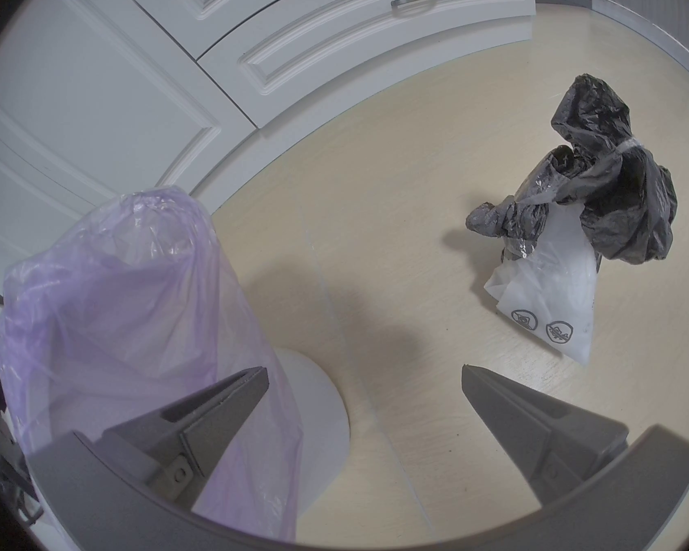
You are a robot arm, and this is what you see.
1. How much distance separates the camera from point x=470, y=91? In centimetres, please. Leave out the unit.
26.4
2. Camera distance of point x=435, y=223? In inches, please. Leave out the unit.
9.2
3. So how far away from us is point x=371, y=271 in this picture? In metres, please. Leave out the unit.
0.253
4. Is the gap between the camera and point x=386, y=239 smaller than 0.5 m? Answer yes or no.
yes
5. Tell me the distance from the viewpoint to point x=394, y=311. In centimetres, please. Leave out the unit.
22.6
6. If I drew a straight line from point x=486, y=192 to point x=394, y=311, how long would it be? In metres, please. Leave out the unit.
0.185
